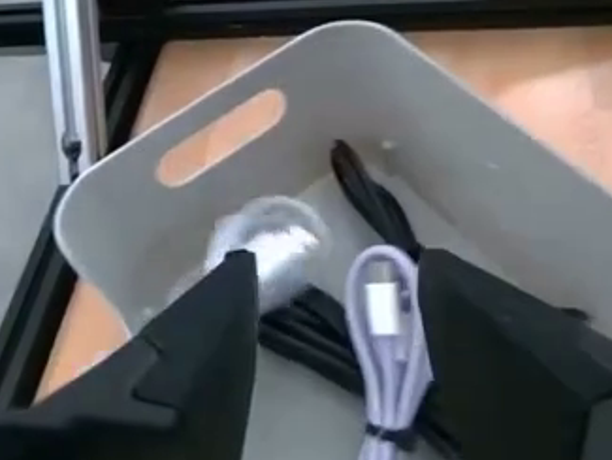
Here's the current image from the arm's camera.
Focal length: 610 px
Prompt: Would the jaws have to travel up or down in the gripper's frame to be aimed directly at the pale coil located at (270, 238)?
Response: down

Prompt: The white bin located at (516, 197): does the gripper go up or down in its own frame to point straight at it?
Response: down

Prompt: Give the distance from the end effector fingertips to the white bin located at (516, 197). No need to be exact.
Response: 11 centimeters

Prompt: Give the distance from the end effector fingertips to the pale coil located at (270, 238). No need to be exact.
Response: 13 centimeters

